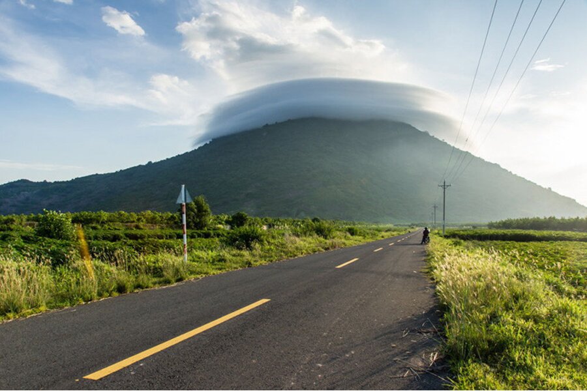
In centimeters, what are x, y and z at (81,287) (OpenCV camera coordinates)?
(-481, 210, 777)

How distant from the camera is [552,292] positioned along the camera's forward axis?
23.4 ft

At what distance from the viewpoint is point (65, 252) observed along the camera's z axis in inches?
476

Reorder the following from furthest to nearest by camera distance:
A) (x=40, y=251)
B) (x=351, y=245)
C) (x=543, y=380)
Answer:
(x=351, y=245), (x=40, y=251), (x=543, y=380)

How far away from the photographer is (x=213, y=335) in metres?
4.95

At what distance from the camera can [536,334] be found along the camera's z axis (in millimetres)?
4734

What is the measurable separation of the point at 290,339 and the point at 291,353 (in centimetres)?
51

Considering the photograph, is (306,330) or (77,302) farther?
(77,302)

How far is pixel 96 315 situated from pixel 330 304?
172 inches

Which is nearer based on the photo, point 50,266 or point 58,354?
point 58,354

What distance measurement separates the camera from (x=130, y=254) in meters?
12.7

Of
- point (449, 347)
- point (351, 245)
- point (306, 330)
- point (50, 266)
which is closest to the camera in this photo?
point (449, 347)

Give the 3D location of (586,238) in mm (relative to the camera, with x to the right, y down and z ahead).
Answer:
(43737, 6373, 51000)

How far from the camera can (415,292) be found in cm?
838

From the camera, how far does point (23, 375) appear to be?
3.74 meters

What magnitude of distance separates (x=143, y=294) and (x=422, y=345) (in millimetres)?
6281

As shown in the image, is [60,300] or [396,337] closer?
[396,337]

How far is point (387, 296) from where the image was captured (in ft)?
25.8

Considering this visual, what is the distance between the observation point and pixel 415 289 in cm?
872

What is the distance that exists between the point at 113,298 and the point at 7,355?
11.1ft

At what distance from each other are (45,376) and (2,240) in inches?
605

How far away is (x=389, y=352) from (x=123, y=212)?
5008 centimetres

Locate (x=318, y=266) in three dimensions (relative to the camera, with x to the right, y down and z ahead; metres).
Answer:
(0.95, 2.67, 12.88)
